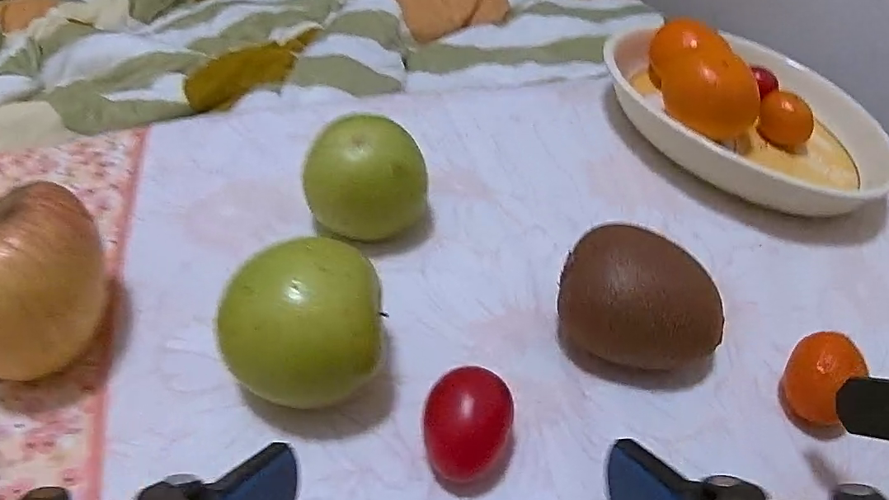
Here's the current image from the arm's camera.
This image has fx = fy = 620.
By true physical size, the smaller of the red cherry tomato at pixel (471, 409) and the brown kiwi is the red cherry tomato.
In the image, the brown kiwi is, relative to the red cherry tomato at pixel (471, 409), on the right.
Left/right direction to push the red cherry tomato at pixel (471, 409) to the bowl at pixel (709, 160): right.
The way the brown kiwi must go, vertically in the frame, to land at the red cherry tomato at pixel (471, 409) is down.
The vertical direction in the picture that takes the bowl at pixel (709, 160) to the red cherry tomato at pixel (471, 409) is down.
